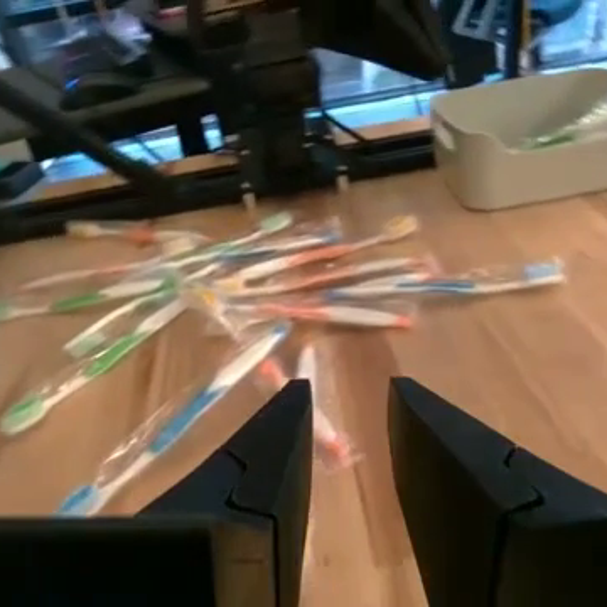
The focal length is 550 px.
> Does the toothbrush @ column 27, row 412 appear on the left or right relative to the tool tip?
left
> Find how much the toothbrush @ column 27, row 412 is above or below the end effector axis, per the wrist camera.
down 0.148 metres
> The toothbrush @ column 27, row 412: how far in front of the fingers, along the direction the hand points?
0.230 metres
